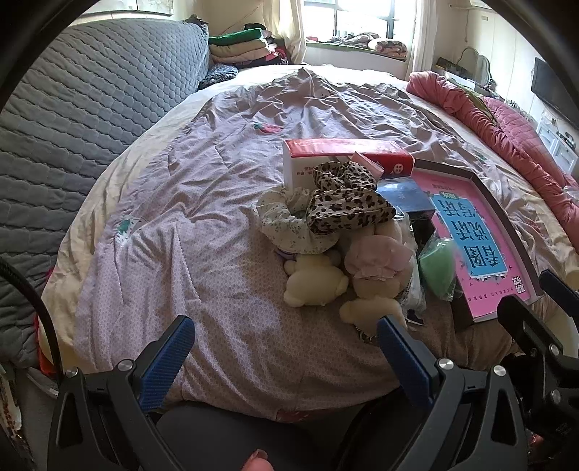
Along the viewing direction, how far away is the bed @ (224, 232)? Approx. 26.8cm.
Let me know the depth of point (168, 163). Approx. 37.4cm.
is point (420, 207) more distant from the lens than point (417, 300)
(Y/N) Y.
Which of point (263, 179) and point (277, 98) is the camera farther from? Point (277, 98).
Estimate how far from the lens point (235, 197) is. Approx. 30.9cm.
